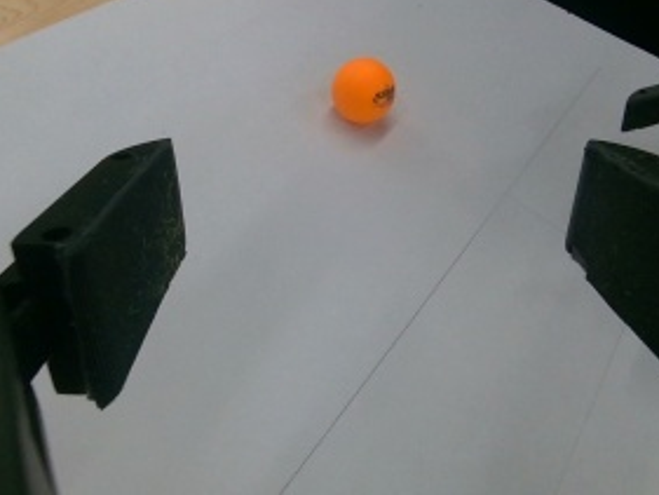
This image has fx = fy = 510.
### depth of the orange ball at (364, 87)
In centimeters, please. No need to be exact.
30

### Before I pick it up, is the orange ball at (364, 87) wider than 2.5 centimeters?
yes

